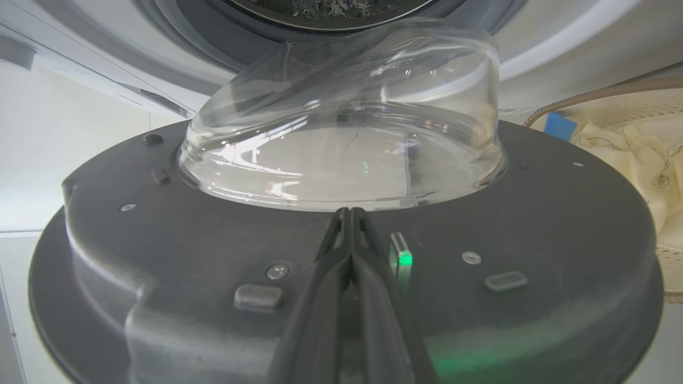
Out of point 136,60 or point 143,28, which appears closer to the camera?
point 143,28

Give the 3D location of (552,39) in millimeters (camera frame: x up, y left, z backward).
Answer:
(175, -217, -257)

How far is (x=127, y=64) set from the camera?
251 mm

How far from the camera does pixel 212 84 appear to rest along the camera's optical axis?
30.8 cm

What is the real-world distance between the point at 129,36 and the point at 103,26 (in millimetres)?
19

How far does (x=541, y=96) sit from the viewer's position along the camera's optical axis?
0.365 meters

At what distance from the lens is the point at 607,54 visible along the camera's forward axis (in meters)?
0.245

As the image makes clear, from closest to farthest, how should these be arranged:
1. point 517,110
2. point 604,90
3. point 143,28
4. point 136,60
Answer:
1. point 143,28
2. point 136,60
3. point 604,90
4. point 517,110

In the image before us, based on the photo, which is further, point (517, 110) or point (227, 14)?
point (517, 110)

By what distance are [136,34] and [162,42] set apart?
0.020 m

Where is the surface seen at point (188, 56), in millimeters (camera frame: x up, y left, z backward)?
(154, 151, -257)

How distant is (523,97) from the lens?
1.235 feet

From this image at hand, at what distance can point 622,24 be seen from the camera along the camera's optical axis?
20.4 cm

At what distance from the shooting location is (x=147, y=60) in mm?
254

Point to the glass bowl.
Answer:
(342,144)

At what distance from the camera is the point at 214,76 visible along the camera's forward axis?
0.294 metres

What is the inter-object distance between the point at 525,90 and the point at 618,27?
0.142 meters

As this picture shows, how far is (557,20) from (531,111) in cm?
23.9
